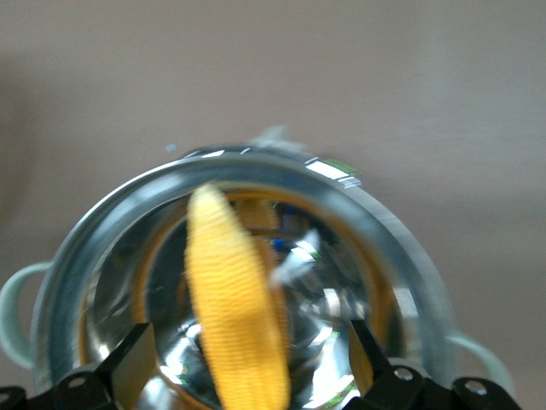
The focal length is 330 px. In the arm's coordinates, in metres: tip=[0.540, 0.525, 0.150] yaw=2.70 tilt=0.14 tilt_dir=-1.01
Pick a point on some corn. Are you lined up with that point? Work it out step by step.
Corn: pixel (235, 307)
Where the gripper would land: (261, 308)
Error right in the image ≈ -0.014 m
Error up in the image ≈ 0.002 m
Image right, in the arm's axes = (cos(yaw), sin(yaw)) = (cos(2.70), sin(2.70)) = (-0.904, 0.427)
Image up, in the arm's axes = (-sin(yaw), cos(yaw)) = (-0.427, -0.904)
Move = error right * image right + error up * image up = -0.014 * (-0.904, 0.427) + 0.002 * (-0.427, -0.904) = (0.012, -0.008) m
Goal = tip + move = (0.540, 0.525) + (0.012, -0.008) = (0.552, 0.517) m
Length of the move = sqrt(0.012^2 + (-0.008)^2) = 0.014 m
Lined up (within 0.02 m)? 0.014 < 0.02, so yes
